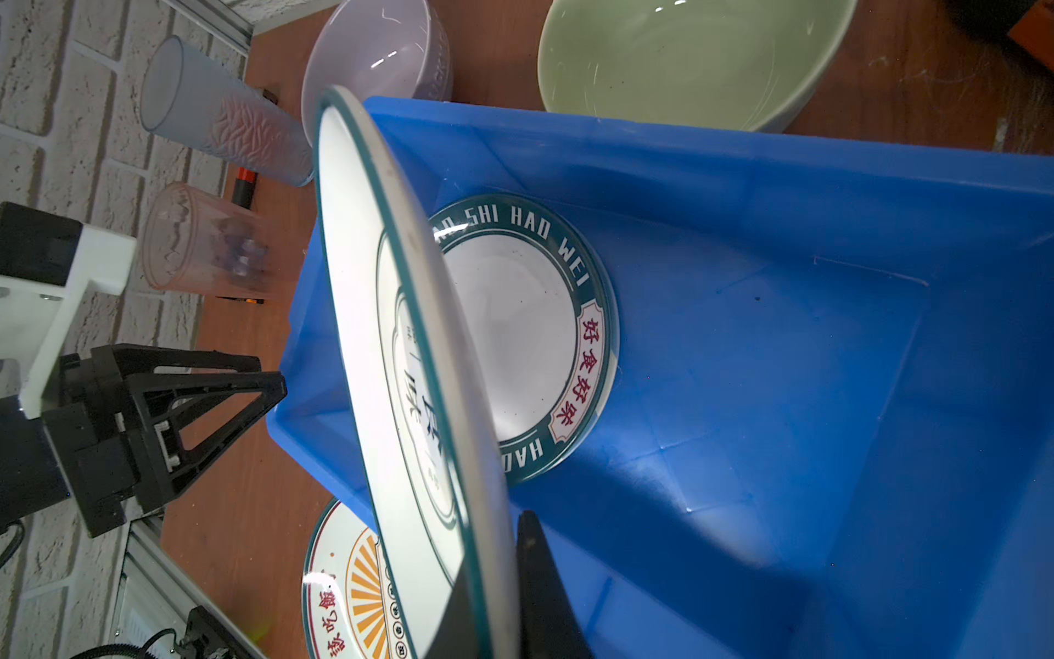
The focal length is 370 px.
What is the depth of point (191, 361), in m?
0.25
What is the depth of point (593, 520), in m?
0.25
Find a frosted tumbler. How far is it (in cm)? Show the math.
Pixel: (199, 108)
Opposite edges: (208, 152), (250, 88)
Apparent size = √((250 - 208)² + (152 - 88)²) = 77 px
Real size ≈ 7.3 cm
Distance from the camera = focal length × real size / apparent size = 370 × 7.3 / 77 = 35.1 cm
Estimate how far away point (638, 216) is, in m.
0.25
